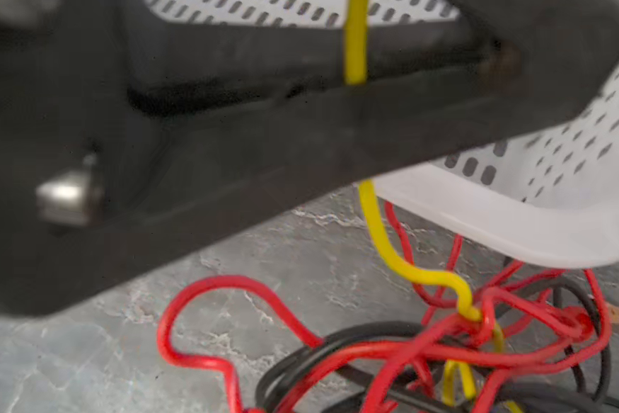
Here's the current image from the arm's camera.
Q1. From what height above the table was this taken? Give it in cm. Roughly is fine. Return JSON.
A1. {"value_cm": 22}

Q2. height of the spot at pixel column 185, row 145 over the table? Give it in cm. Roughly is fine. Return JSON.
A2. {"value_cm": 17}

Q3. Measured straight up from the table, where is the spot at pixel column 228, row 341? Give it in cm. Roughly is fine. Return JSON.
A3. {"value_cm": 0}

